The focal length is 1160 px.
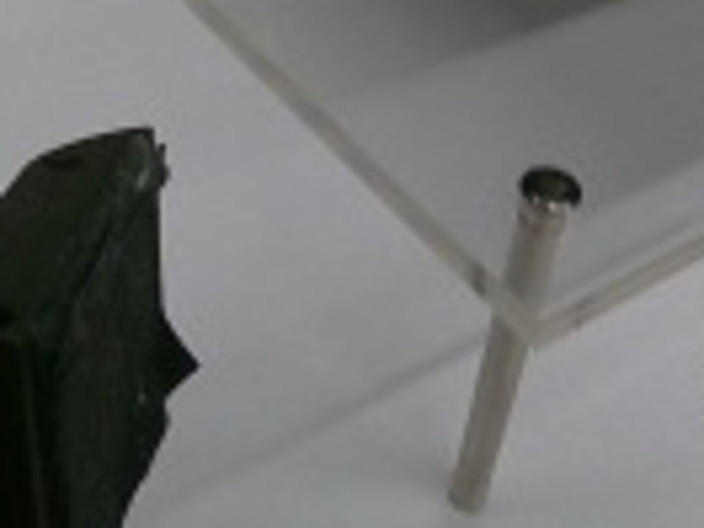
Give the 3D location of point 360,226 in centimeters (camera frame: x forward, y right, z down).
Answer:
(22.0, 0.2, -0.7)

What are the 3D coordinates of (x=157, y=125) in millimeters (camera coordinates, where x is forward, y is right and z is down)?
(223, -37, -27)

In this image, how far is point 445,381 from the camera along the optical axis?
0.669 feet

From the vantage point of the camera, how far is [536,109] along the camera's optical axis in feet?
0.814

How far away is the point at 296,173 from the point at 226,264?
2.6 cm

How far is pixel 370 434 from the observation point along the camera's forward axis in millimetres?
195

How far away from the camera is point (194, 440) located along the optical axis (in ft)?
0.615

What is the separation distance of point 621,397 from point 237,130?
0.089 metres

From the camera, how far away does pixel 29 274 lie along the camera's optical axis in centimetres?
7.9

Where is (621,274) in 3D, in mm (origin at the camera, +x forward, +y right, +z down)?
(144, 34, 1)

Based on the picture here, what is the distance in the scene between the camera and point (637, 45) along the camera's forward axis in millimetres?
268

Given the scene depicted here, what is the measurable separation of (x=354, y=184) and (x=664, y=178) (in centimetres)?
6.9

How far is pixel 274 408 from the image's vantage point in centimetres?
19.4

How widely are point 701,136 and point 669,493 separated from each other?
0.297ft

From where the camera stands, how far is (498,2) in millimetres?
265

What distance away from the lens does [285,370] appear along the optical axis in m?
0.198
